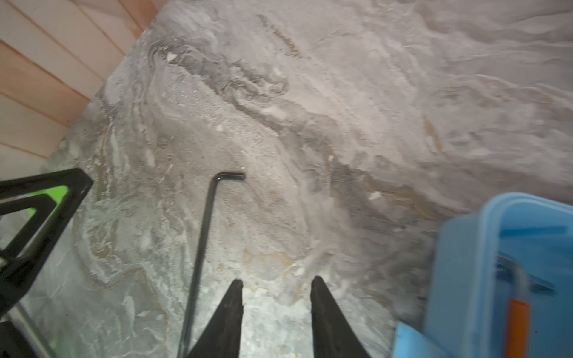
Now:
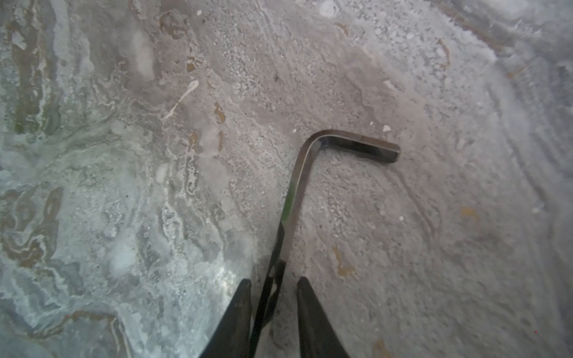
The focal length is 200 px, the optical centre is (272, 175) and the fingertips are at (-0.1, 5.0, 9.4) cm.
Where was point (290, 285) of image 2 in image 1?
[211, 236]
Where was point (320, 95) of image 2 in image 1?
[218, 160]
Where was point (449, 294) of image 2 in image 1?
[268, 224]
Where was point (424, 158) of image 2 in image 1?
[256, 176]
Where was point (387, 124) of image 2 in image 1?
[243, 166]
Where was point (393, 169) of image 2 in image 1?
[245, 182]
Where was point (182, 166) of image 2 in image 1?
[168, 199]
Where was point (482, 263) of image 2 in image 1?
[278, 209]
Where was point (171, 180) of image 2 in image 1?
[163, 206]
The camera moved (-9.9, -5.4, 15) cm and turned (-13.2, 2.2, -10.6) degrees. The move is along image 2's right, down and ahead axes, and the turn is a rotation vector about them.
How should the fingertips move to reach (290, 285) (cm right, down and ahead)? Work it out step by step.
In image 1: (211, 236)
Lens distortion: small
With the camera's turn undone = (211, 236) rotated by (13.2, -2.2, 10.6) degrees = (199, 176)
Disparity in y = 176 − 285 = -109 px
Pixels from centre = 176 − 175 = 1 px
Depth = (focal length × move down − pixels from centre × move ahead) / disparity = (200 × (-5.4) − 1 × 15) / (-109) = (-1080 − 15) / (-109) = -1095 / (-109) = 10.0 cm
Right of the camera ≈ 0.9 cm
Down from the camera ≈ 5.1 cm
Offset = (right, down, depth) − fingertips = (0.9, 5.1, 10.0) − (-0.1, 5.0, 9.4) = (1.0, 0.1, 0.6) cm
Between the fingers? yes
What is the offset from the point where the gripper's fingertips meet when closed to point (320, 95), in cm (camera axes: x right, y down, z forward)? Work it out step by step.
In image 1: (218, 160)
Lens distortion: small
With the camera's turn undone = (218, 160) rotated by (13.2, -2.2, 10.6) degrees = (215, 100)
Disparity in x = 215 − 320 = -105 px
Pixels from centre = 215 − 272 = -57 px
Depth = (focal length × move right − pixels from centre × move ahead) / disparity = (200 × (-9.9) − (-57) × 15) / (-105) = (-1980 − (-855)) / (-105) = -1125 / (-105) = 10.7 cm
Right of the camera ≈ 2.6 cm
Down from the camera ≈ -4.0 cm
Offset = (right, down, depth) − fingertips = (2.6, -4.0, 10.7) − (-0.1, 5.0, 9.4) = (2.7, -9.0, 1.3) cm
Between the fingers? no
